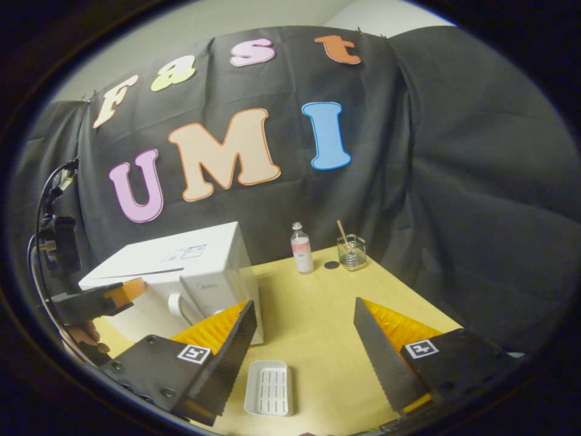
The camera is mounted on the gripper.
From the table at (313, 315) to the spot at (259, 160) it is 22.4 inches.
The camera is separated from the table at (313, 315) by 17.1 inches.
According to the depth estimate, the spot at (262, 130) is 24.0 inches from the camera.
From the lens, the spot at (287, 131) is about 24.6 inches away.
